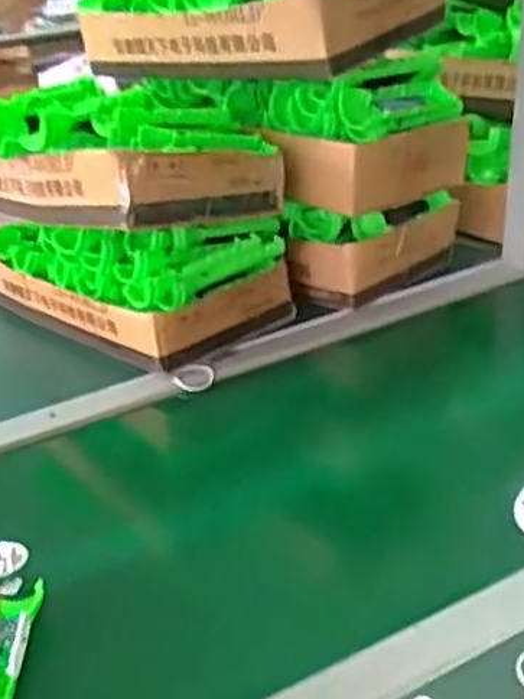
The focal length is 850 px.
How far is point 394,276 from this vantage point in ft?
3.662

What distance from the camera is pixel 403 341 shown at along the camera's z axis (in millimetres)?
1163

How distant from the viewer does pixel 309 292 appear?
108.5 cm

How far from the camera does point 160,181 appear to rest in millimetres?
875

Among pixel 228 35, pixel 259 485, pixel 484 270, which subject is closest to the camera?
pixel 228 35

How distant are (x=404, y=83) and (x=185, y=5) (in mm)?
276

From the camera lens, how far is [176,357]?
95.0 cm

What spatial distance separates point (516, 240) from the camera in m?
1.191

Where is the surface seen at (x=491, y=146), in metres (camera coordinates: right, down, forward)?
(0.306, -0.270, 1.195)

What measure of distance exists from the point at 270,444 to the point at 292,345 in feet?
0.434

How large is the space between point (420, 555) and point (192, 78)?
28.25 inches

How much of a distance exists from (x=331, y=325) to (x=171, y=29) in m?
0.400

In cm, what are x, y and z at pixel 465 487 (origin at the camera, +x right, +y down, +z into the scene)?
(29.1, 19.9, 123.0)

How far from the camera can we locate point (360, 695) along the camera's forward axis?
0.523m

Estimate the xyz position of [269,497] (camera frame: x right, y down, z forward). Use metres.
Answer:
(0.009, 0.190, 1.081)

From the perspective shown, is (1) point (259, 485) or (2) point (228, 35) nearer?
(2) point (228, 35)

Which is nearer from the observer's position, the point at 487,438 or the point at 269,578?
the point at 269,578

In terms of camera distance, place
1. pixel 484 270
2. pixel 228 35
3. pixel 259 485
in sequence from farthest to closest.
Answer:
pixel 484 270
pixel 259 485
pixel 228 35

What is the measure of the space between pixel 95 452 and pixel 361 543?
0.385m

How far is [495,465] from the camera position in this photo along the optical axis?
124.9 cm

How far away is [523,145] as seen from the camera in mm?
1123

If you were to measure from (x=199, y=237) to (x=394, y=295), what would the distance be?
11.00 inches
